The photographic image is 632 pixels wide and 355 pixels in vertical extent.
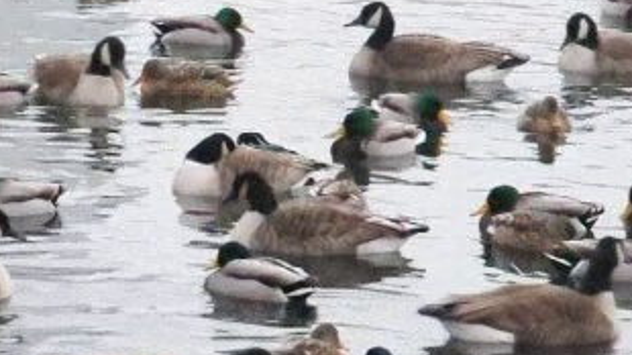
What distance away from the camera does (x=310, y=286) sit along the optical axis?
2443cm

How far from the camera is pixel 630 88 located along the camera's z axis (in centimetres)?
3665

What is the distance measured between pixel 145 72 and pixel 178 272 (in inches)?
336

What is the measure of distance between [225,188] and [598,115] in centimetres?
723

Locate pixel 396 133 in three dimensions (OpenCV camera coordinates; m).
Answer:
(0.85, -0.46, 31.14)

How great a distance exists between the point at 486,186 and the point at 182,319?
686 cm

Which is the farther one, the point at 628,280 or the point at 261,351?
the point at 628,280

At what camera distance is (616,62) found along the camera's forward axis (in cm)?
3713

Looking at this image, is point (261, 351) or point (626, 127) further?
point (626, 127)

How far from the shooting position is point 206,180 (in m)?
28.6

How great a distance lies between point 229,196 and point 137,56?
8853mm

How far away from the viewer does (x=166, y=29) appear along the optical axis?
37174 millimetres

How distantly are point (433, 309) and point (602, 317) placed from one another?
59.3 inches

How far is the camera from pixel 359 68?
36150mm

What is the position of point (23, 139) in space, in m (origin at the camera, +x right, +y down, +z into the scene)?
(-3.13, -0.40, 31.40)

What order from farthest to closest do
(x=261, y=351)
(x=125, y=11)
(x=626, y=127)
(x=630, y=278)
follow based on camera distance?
(x=125, y=11) → (x=626, y=127) → (x=630, y=278) → (x=261, y=351)

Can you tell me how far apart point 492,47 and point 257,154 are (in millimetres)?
7398

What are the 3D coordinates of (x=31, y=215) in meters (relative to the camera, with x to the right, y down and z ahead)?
(-2.65, 0.35, 27.34)

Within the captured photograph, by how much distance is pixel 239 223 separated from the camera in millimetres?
26738

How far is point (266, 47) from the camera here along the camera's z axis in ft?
124

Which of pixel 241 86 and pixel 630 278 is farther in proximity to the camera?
pixel 241 86

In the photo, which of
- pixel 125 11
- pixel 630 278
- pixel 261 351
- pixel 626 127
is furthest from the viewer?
pixel 125 11

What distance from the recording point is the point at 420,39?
36142 mm
